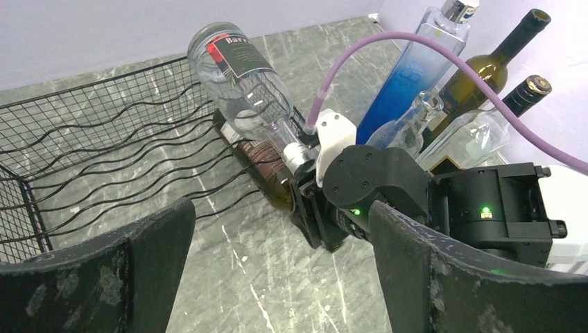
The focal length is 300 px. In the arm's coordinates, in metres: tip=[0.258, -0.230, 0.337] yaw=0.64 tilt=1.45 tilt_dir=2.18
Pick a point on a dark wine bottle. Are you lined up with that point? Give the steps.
Dark wine bottle: at (270, 175)
Spot straight below the gripper: (240, 300)
Offset right in the picture ≈ 0.023 m
Offset up in the picture ≈ 0.158 m
Picture right, in the arm's axes = (cos(yaw), sin(yaw)) = (cos(0.64), sin(0.64)) = (0.802, 0.597)
Picture up, in the arm's axes = (-sin(yaw), cos(yaw)) = (-0.597, 0.802)
Move = offset right * picture right + offset up * picture up = 0.023 * (0.802, 0.597) + 0.158 * (-0.597, 0.802) = (-0.076, 0.140) m
New position = tip + move = (0.258, -0.230) + (-0.076, 0.140) = (0.182, -0.090) m
Length of the move = sqrt((-0.076)^2 + 0.140^2) = 0.159 m
Lined up (within 0.02 m)? 0.159 >= 0.02, so no
